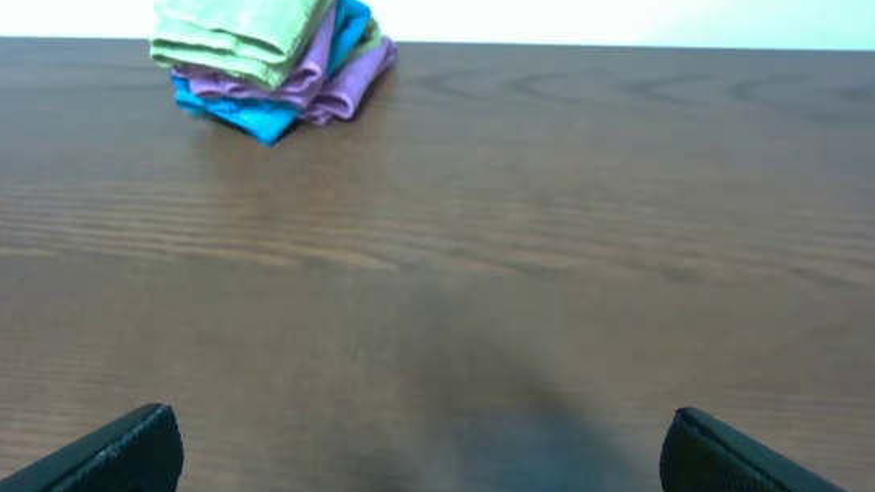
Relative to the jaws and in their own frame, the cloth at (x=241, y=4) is 12.3 centimetres left, 6.4 centimetres up and 33.1 centimetres forward.
